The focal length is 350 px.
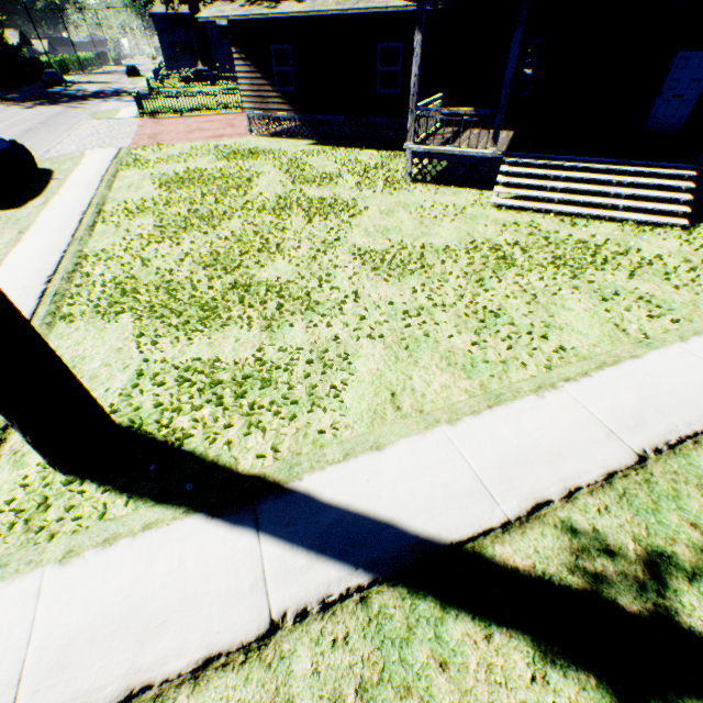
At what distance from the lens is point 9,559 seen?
315cm

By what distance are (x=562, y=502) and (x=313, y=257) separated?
6.20 m

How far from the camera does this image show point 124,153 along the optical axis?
1538 centimetres

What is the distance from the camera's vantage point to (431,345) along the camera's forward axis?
5402 mm

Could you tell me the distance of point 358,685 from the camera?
2.47 metres

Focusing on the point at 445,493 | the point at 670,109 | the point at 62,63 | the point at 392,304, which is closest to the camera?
the point at 445,493

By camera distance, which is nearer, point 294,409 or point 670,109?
point 294,409

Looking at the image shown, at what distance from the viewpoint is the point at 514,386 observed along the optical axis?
183 inches

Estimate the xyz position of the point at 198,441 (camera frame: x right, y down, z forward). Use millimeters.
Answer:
(-1812, 1059, 4156)

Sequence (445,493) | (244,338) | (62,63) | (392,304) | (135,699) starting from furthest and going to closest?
(62,63), (392,304), (244,338), (445,493), (135,699)

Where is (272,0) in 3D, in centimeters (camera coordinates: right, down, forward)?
(-320, -1431, 1434)

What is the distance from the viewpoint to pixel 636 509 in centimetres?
337

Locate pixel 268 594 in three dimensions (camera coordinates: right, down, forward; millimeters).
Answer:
(-683, 2004, 2895)

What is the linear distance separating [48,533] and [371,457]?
323 cm

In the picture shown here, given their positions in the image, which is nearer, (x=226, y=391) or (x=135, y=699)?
(x=135, y=699)

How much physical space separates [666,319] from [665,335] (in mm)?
676

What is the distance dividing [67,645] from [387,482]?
284 cm

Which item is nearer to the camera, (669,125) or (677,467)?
(677,467)

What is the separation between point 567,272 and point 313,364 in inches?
212

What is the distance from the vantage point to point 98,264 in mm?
7648

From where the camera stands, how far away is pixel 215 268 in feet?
23.9

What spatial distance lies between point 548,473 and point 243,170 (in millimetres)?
14006

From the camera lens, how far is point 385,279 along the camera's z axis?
6.83 metres
